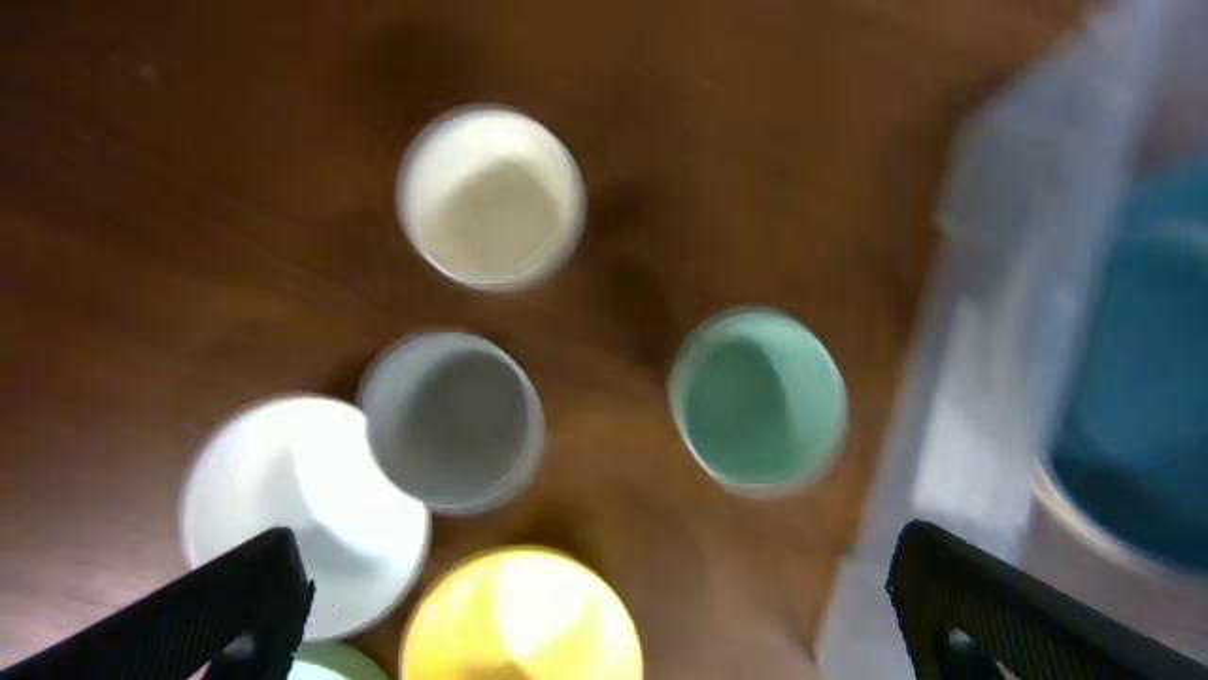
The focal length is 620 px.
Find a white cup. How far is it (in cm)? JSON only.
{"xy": [284, 473], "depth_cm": 34.3}
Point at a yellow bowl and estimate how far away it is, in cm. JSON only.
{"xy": [518, 620], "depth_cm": 34.9}
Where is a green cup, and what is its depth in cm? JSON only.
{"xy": [757, 390], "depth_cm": 35.0}
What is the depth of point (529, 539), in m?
0.35
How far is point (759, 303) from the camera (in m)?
0.36
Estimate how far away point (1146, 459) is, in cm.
33.9
